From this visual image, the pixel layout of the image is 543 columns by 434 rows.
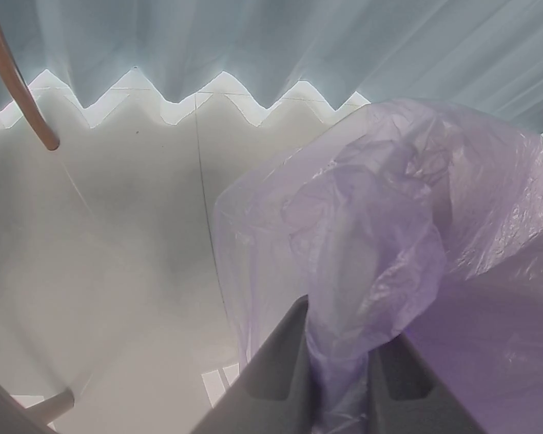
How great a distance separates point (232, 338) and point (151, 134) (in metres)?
0.438

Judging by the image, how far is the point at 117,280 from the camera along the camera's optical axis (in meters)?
0.456

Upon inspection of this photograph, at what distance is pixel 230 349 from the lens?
475 mm

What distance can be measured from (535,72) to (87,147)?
136.1 centimetres

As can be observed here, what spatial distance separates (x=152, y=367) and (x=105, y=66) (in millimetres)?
525

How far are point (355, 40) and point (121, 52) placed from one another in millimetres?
508

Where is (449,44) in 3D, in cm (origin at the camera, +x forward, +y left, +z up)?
(48.7, -45.1, 43.8)

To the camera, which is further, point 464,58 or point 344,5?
point 464,58

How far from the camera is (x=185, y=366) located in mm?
446

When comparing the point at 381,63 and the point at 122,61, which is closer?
the point at 122,61

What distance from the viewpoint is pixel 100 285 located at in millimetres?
445

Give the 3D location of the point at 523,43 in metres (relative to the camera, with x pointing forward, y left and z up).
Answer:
(0.424, -0.704, 0.470)

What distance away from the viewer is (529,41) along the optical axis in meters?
0.413

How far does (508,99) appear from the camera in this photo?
0.716 m

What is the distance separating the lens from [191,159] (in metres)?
0.560

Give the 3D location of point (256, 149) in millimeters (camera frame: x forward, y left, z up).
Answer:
(612, 38, 156)

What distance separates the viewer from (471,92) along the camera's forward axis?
0.643m

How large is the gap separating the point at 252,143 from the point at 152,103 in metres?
0.253

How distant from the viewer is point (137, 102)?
55.3 cm

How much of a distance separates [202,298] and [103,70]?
1.473ft

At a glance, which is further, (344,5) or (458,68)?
(458,68)
